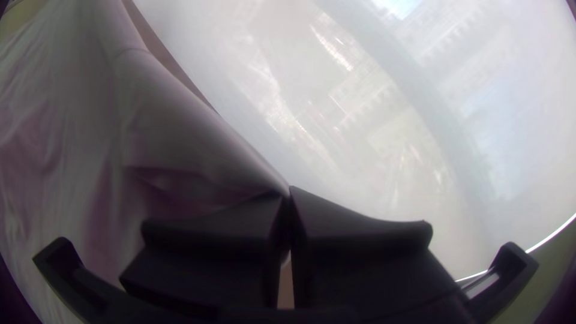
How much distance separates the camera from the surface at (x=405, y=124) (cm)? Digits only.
34.1
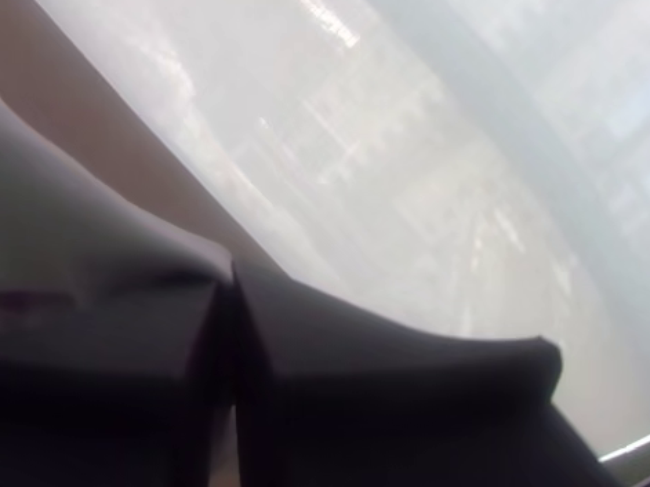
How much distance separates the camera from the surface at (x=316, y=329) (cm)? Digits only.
6.0
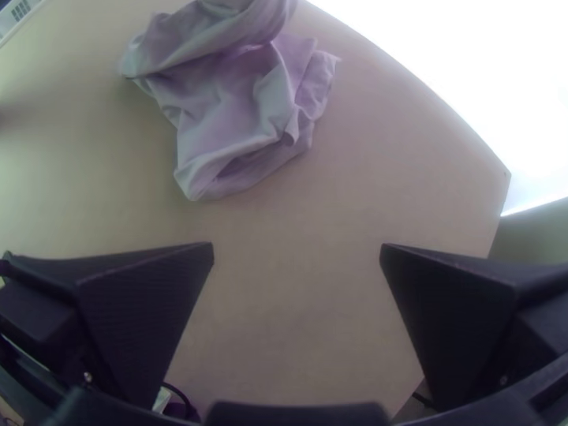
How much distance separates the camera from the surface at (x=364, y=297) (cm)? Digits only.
33.3
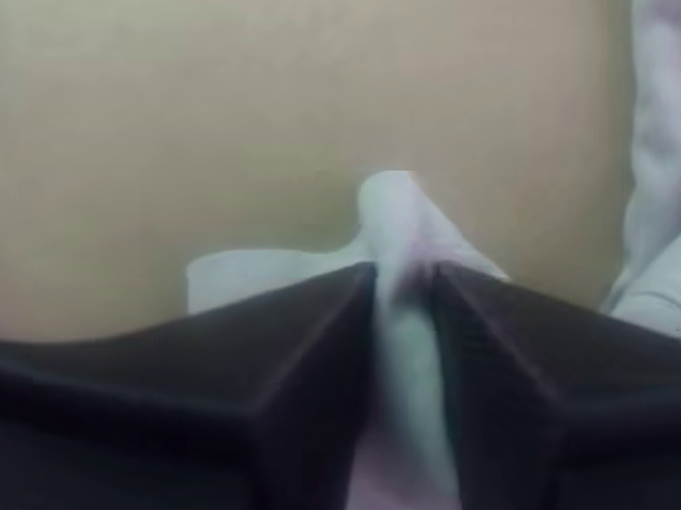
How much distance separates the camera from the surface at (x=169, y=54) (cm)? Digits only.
13.4
